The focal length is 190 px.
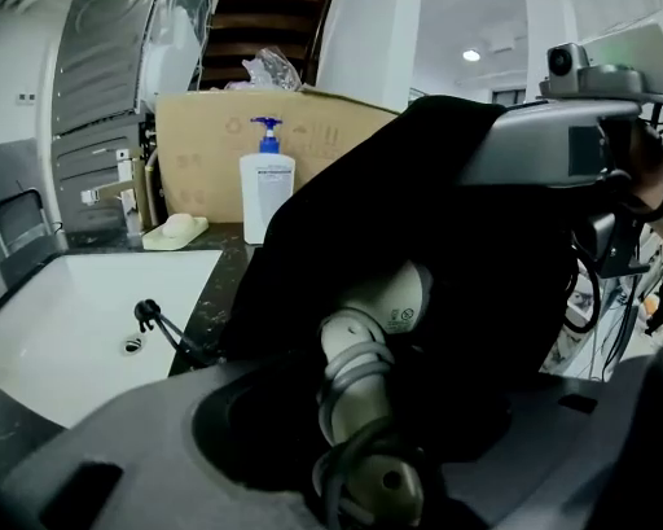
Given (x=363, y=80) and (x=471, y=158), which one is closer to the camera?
(x=471, y=158)

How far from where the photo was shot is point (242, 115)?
284mm

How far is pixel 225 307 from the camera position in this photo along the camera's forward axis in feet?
0.626

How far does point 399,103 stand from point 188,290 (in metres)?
0.752

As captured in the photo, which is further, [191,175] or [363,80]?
[363,80]

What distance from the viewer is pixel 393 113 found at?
1.059 ft

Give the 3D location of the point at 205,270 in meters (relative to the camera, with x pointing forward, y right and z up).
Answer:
(0.252, -0.176, -0.009)

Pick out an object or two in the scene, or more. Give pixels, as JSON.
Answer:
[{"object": "bag", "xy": [506, 235]}]

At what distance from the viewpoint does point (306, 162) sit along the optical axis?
14.25 inches

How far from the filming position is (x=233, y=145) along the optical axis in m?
0.314

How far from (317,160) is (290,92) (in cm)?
13.8

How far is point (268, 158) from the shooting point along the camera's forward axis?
26.8 centimetres

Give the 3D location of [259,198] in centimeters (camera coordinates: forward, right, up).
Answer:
(28.7, -11.3, 10.1)

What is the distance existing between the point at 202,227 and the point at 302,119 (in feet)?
0.934

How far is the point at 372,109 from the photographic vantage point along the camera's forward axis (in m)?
0.312

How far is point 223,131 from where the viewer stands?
0.966 ft

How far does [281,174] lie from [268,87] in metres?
0.290

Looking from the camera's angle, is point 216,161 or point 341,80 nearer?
point 216,161
